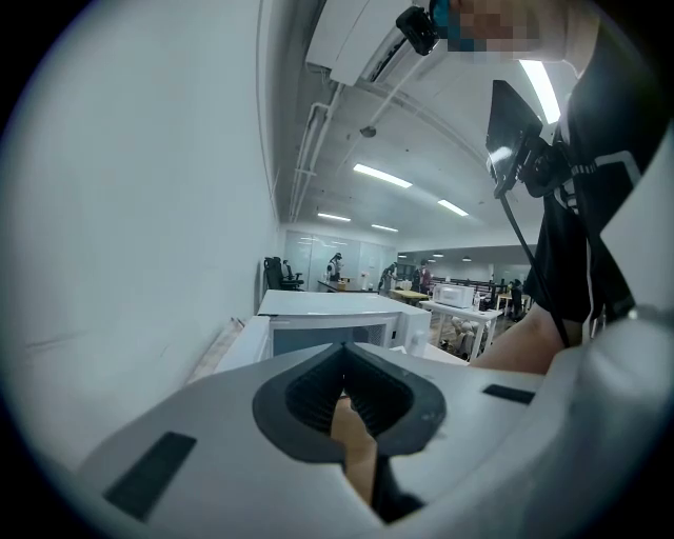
**Question:** Estimate depth: pixel (348, 250). Give it in feet.
**Answer:** Roughly 18.2 ft.

**Question:** Okay, pixel (272, 276) versus pixel (322, 185): which one's closer to the camera?
**Answer:** That's pixel (272, 276).

**Question:** Estimate the distance between the camera and pixel (232, 322). Give it in feet.
**Answer:** About 2.4 ft.

**Question:** Say the depth of pixel (248, 305). Give it in feet.
**Answer:** I'd say 5.0 ft.

**Question:** Pixel (298, 141) or pixel (464, 340), which one's closer?
**Answer:** Pixel (464, 340) is closer to the camera.

**Question:** how far is it pixel (464, 340) to pixel (272, 276)
Give it in feet.
**Answer:** roughly 9.2 ft

